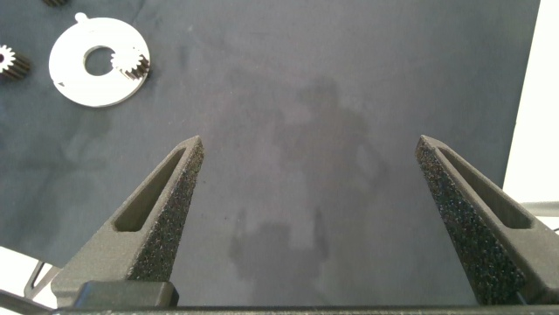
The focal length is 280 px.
the point at (182,97) camera range ... 42.1 cm
the point at (62,26) camera depth ... 43.3 cm
range delta the point at (80,51) minus the point at (177,232) ... 32.1 cm
which farther the point at (321,174) vs the point at (530,24) ... the point at (530,24)
